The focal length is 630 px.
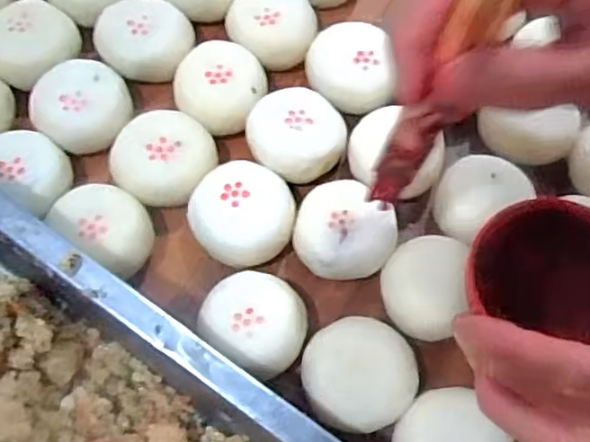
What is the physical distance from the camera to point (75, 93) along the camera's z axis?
0.322 m

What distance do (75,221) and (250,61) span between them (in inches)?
4.75

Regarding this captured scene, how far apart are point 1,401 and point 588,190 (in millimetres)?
285

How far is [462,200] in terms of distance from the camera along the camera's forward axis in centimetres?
30.3

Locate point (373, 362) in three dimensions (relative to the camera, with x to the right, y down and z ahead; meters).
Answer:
(0.034, 0.061, 0.275)

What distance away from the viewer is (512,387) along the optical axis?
0.721 ft

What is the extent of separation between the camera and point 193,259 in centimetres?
31.6

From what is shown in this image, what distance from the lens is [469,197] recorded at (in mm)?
302

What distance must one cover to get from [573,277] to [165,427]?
17.6 cm

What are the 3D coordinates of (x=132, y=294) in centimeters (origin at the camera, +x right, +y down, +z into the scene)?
(-6.5, 3.0, 25.7)

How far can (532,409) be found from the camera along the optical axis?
0.218m

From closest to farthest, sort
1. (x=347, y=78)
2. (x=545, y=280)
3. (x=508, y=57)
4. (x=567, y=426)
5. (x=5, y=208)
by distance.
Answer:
1. (x=508, y=57)
2. (x=567, y=426)
3. (x=545, y=280)
4. (x=5, y=208)
5. (x=347, y=78)

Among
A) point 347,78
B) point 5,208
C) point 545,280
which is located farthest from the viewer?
point 347,78

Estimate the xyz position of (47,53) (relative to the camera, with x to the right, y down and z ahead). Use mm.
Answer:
(-129, -87, 332)

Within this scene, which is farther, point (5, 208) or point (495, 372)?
point (5, 208)

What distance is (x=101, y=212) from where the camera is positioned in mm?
296

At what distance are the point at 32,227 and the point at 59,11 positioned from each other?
0.464 feet

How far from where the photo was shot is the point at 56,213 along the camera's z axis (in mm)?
297

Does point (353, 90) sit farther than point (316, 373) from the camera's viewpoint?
Yes

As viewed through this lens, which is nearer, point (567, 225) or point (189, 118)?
point (567, 225)

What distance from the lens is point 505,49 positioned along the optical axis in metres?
0.183

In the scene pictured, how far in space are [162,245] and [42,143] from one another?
0.252ft

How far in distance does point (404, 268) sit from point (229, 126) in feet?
0.371
